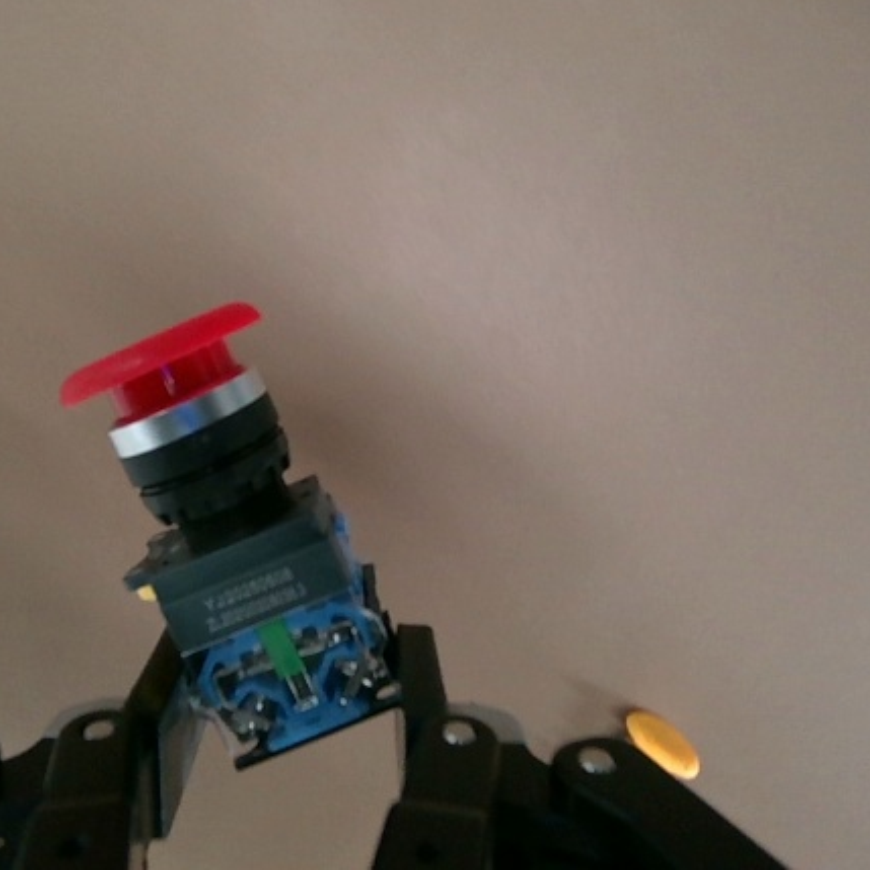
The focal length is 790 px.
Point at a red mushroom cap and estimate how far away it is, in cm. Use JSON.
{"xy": [159, 355], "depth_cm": 13.4}
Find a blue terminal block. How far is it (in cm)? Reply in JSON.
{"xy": [278, 651], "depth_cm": 13.9}
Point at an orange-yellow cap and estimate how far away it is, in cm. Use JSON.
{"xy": [660, 741], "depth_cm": 39.3}
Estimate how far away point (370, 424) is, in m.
0.399
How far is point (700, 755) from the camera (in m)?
0.415
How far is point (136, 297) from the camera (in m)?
0.396
